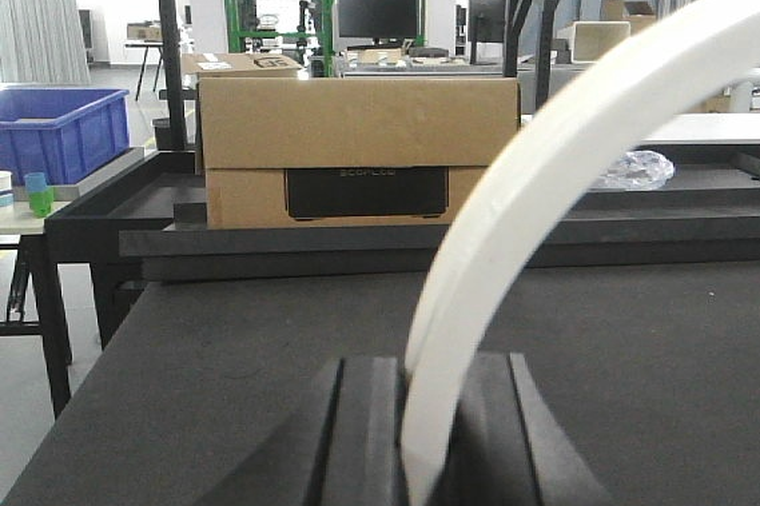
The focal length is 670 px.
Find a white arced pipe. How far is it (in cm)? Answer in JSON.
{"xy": [663, 70], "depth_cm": 7.5}
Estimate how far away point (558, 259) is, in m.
1.010
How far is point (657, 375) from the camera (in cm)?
73.0
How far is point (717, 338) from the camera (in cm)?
80.1
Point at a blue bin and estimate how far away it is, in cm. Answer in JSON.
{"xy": [60, 132], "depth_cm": 166.5}
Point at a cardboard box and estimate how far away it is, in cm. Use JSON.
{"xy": [325, 152], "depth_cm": 95.1}
